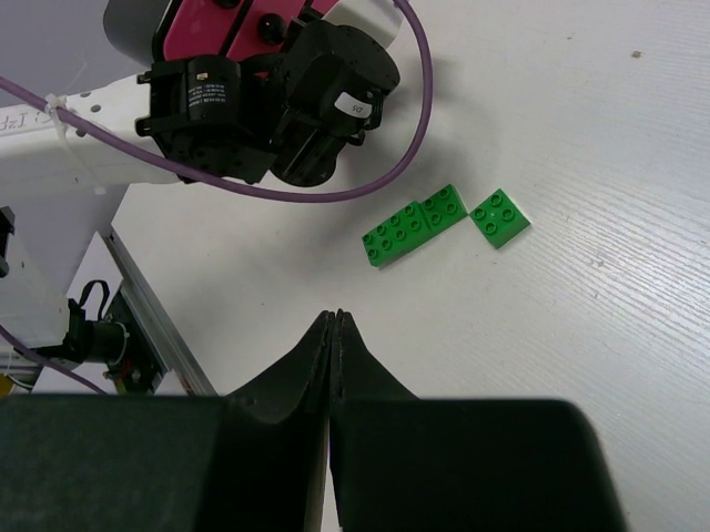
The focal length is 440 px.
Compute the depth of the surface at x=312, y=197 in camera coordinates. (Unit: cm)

~37.4 centimetres

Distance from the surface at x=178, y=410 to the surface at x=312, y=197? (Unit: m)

~0.350 metres

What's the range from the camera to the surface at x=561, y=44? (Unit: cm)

~35.0 centimetres

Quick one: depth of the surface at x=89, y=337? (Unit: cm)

~60.8 centimetres

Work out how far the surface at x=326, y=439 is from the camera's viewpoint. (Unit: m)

~0.044 metres

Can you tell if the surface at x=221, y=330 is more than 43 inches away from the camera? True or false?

false

